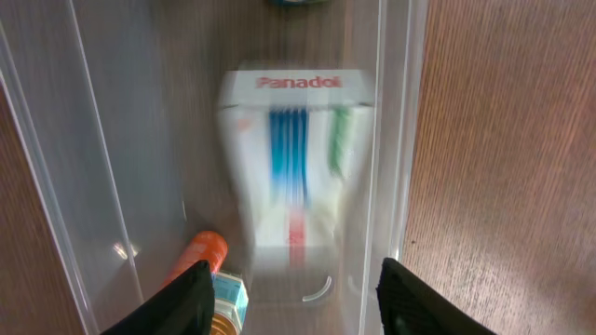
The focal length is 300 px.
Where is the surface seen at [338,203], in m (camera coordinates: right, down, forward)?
(0.028, 0.025, 0.217)

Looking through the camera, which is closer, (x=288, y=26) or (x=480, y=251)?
(x=288, y=26)

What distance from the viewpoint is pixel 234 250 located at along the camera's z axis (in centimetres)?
23.3

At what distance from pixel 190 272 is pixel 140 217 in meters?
0.167

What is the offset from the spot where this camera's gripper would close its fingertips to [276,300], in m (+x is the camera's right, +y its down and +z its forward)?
(-0.018, 0.075, 0.153)

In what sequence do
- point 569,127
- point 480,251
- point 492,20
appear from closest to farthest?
point 492,20 < point 569,127 < point 480,251

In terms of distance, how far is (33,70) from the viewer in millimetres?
191

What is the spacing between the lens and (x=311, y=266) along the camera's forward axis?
23.8 centimetres

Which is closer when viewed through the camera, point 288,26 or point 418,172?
point 288,26

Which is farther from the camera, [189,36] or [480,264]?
[480,264]

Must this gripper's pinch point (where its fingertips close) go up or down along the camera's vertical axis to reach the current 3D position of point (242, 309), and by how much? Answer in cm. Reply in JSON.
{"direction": "down", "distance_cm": 7.0}

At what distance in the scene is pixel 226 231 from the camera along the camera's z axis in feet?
0.746

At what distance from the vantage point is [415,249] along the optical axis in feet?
0.762

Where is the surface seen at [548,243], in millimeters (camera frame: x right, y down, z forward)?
(191, 58, 229)

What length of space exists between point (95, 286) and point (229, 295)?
123 millimetres

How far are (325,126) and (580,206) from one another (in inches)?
7.99

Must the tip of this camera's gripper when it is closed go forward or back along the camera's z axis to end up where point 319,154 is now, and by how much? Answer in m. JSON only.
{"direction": "forward", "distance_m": 0.084}

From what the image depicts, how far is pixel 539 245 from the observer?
23.0cm

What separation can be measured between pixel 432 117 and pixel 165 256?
0.221 meters

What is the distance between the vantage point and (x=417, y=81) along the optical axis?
191 millimetres

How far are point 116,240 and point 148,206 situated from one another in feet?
0.138

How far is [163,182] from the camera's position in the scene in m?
0.215

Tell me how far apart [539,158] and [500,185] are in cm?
3.1

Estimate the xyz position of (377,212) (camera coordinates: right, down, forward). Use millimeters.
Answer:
(58, 33, 222)

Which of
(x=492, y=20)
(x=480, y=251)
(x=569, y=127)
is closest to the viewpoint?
(x=492, y=20)

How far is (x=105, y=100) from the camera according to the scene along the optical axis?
0.196 meters

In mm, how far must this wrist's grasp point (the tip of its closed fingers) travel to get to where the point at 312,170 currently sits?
94
